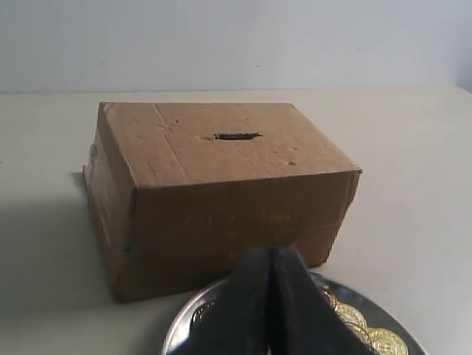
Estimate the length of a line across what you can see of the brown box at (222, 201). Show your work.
True size: about 15.9 cm
Edge pixels: (222, 104), (222, 275)
Size in the image = 275 - 104 = 171 px
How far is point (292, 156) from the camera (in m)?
0.399
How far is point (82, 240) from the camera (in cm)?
41.0
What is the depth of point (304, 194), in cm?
38.6
